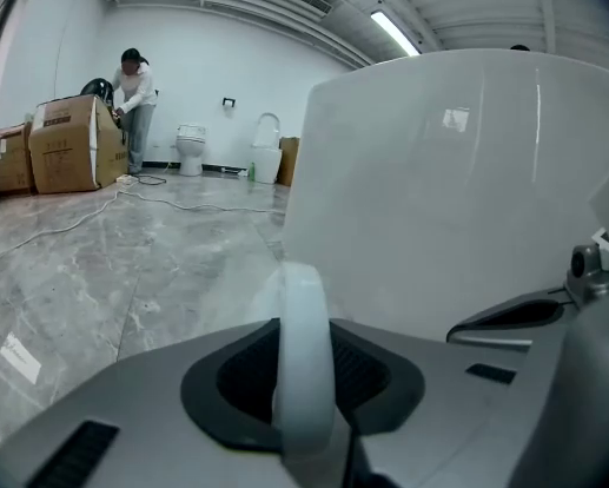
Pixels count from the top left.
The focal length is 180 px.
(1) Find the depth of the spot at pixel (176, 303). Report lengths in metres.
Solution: 0.317 m.
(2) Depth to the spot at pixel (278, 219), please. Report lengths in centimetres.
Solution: 93.4 cm.
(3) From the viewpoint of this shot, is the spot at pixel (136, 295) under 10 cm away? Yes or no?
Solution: No.
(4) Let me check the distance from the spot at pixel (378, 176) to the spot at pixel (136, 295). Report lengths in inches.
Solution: 22.0 in.
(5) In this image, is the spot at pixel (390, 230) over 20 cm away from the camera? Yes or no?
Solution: Yes.
